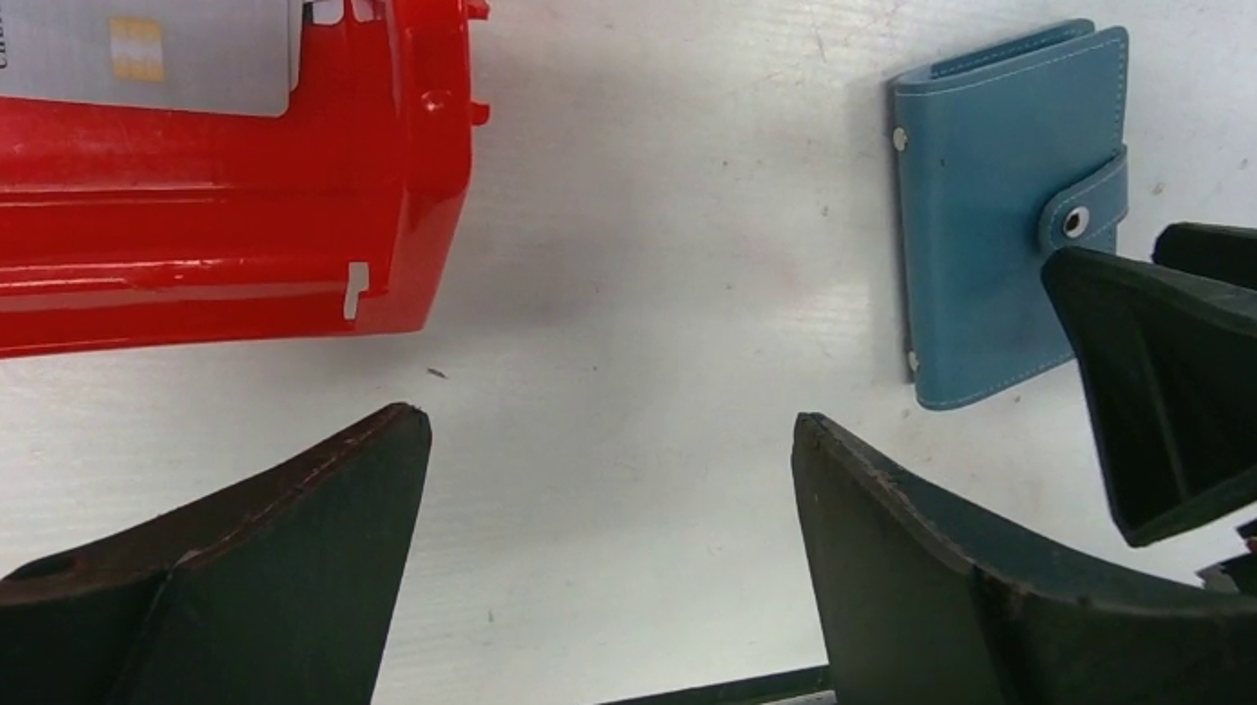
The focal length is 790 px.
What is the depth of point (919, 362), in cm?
25.0
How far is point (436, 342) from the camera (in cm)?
20.1
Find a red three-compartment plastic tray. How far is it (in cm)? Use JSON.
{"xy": [91, 226], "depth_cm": 14.7}
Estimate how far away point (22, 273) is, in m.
0.13
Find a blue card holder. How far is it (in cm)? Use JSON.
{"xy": [1006, 111], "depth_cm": 21.7}
